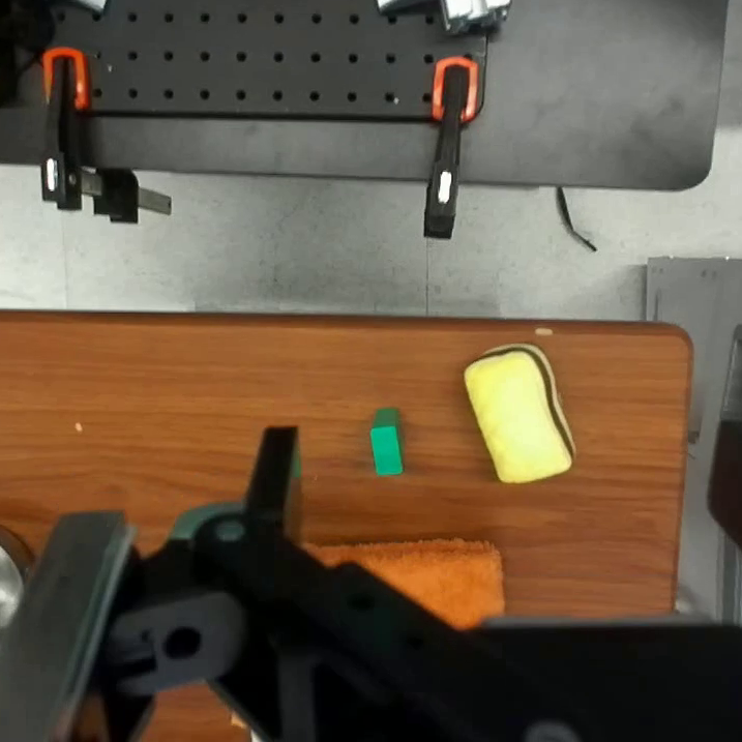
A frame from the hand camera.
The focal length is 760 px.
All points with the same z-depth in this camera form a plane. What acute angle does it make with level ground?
9 deg
